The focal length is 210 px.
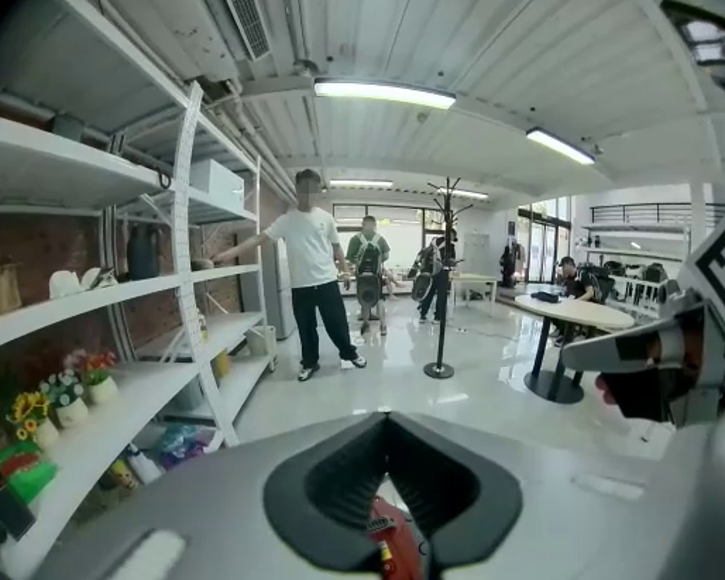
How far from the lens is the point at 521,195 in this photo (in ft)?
13.54

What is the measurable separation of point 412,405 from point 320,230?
145.7 centimetres

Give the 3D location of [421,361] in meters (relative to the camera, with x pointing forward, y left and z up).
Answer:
(1.996, -0.580, -0.719)

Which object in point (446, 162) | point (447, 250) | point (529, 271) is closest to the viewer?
point (447, 250)

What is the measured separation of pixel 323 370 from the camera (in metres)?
1.91

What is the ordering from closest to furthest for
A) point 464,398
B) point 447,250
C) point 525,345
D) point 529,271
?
point 464,398 < point 447,250 < point 525,345 < point 529,271

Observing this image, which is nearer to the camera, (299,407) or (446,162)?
(299,407)

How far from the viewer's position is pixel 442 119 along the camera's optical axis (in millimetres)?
2237

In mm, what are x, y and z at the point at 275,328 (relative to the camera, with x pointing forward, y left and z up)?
(2629, 1111, -468)

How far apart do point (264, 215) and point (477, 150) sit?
366.6 centimetres

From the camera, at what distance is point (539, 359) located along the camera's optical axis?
1461 millimetres

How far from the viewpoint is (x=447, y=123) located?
2.31 meters

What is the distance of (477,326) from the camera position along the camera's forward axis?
2943 millimetres

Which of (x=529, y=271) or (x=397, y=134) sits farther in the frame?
(x=529, y=271)

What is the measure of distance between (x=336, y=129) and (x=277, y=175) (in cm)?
126.9

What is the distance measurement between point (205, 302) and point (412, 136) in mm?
3296

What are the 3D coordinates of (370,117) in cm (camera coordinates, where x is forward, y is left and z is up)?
(236.9, -4.7, 218.7)

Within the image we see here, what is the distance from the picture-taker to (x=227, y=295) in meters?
2.32

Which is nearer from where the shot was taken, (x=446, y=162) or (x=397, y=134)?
(x=397, y=134)

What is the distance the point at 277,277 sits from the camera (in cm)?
255.9

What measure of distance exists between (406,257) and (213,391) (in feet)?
16.16

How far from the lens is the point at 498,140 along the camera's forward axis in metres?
2.42

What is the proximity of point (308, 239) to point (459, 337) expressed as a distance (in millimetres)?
2148
